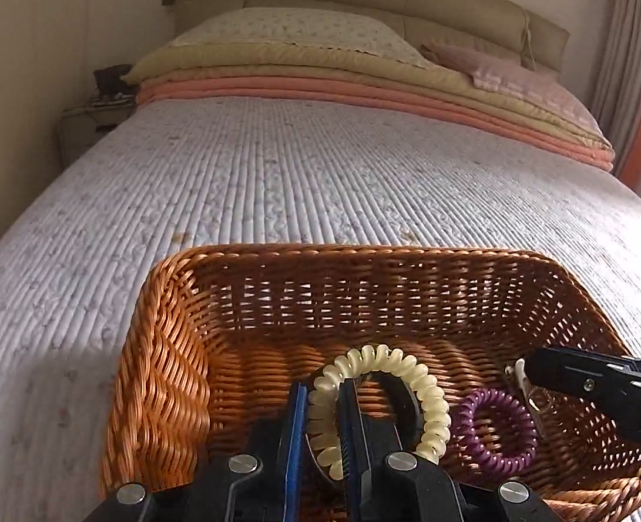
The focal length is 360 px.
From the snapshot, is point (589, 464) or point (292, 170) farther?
point (292, 170)

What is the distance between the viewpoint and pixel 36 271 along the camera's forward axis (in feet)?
0.84

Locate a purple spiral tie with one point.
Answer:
(498,424)

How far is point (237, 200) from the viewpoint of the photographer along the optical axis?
38.4 cm

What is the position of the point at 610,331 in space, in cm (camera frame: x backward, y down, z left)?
(-18.0, 4.0, -19.3)

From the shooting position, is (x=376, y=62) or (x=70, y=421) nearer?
(x=70, y=421)

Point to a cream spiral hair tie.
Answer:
(383, 368)

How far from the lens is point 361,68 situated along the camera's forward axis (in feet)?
2.97

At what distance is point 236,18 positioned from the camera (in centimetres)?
87.3

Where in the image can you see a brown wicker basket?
(160, 362)

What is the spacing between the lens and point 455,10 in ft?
4.16

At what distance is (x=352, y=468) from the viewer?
0.07m

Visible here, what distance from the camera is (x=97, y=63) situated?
52.68 inches

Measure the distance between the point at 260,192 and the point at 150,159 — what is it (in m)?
0.21

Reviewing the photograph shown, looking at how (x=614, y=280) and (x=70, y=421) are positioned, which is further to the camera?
(x=614, y=280)

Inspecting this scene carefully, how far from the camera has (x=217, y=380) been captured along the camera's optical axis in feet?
0.62

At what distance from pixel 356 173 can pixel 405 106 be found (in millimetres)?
603

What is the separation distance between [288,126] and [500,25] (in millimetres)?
1421

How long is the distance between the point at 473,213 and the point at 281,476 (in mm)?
439

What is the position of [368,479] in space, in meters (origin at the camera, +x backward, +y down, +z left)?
(-0.069, 0.048, -0.011)
